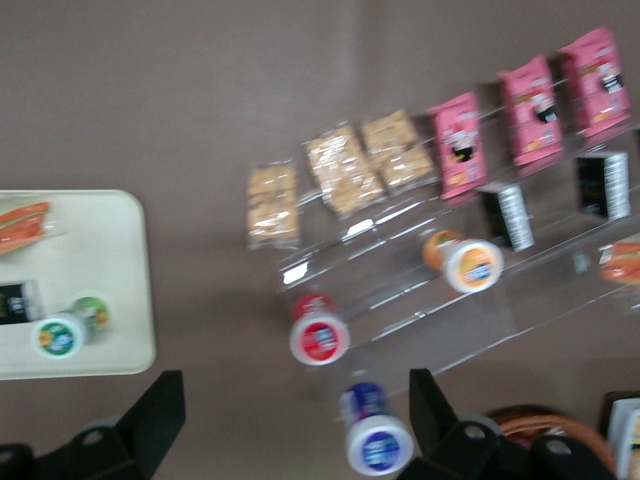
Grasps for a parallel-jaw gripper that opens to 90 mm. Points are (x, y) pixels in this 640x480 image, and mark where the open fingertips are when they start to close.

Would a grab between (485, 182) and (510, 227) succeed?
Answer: No

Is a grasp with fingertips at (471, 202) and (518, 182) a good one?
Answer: Yes

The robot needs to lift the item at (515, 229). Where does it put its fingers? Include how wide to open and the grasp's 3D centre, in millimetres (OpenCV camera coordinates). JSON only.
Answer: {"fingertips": [[495, 178], [507, 251]], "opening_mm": 89, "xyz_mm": [208, -29, 451]}

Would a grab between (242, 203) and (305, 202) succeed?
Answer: Yes

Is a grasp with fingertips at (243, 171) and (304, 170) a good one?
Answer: No

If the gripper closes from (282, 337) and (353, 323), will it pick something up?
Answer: Yes

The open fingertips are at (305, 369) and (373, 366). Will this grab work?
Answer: No

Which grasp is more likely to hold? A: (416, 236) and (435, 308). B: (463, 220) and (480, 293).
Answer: B

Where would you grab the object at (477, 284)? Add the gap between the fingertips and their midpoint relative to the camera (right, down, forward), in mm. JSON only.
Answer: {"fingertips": [[443, 291], [480, 229]], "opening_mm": 80, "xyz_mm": [154, 22, 429]}

